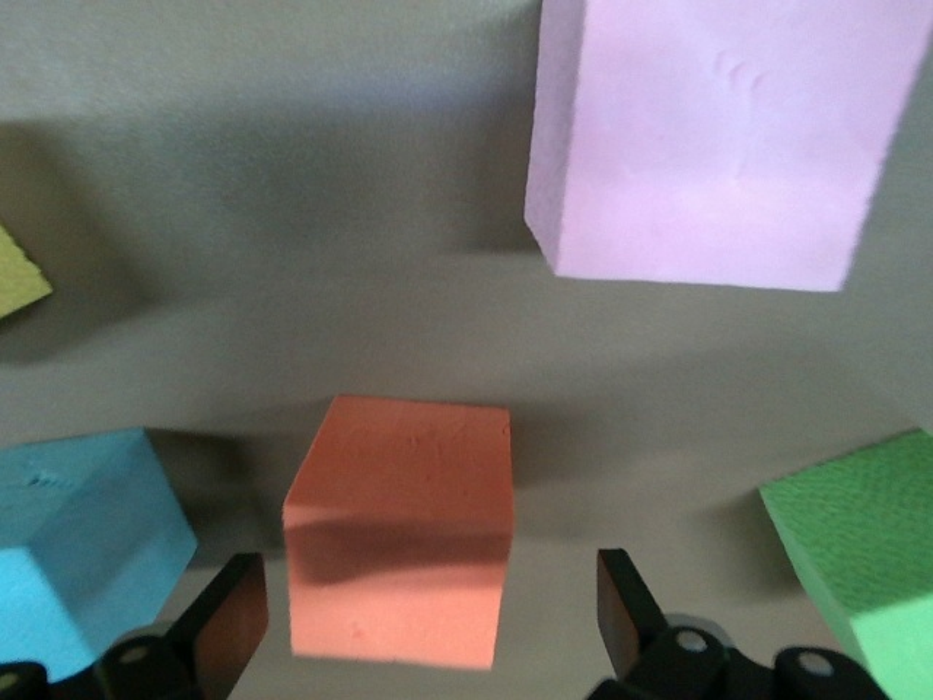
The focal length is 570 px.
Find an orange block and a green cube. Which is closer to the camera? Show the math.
Orange block: pixel (401, 527), depth ≈ 14.7 cm
Green cube: pixel (860, 570), depth ≈ 17.2 cm
Depths: 14.7 < 17.2
Closer to the camera: orange block
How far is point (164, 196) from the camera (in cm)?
16.9
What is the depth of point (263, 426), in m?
0.203
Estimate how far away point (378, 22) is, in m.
0.149
